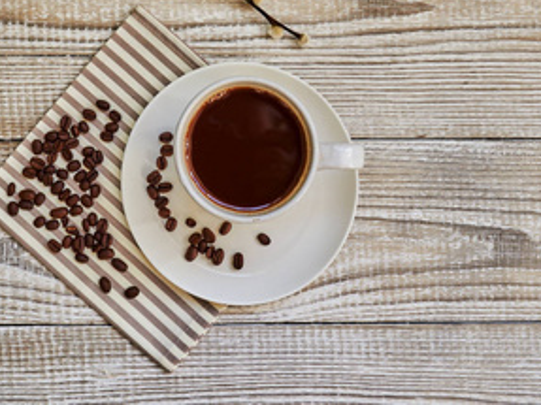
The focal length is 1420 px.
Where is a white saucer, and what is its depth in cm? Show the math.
Location: (285, 230)
Edges: (131, 134), (328, 264)
Size in pixels = √((328 − 131)² + (264 − 134)²) = 236 px
Actual size ≈ 15.1 cm
Depth = focal length × actual size / size in pixels = 1420 × 15.1 / 236 = 90.9 cm
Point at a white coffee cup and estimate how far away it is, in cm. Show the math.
Location: (313, 153)
Edges: (174, 145), (362, 159)
Size in pixels = √((362 − 174)² + (159 − 145)²) = 189 px
Actual size ≈ 11.4 cm
Depth = focal length × actual size / size in pixels = 1420 × 11.4 / 189 = 85.7 cm
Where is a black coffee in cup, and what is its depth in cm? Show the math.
Location: (247, 149)
Edges: (210, 97), (285, 200)
Size in pixels = √((285 − 210)² + (200 − 97)²) = 127 px
Actual size ≈ 7.9 cm
Depth = focal length × actual size / size in pixels = 1420 × 7.9 / 127 = 88.3 cm
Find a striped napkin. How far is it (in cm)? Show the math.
Location: (129, 93)
Edges: (125, 21), (136, 345)
Size in pixels = √((136 − 125)² + (345 − 21)²) = 324 px
Actual size ≈ 20.9 cm
Depth = focal length × actual size / size in pixels = 1420 × 20.9 / 324 = 91.6 cm
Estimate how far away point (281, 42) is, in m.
0.93
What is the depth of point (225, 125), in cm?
87.4
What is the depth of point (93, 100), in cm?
92.3
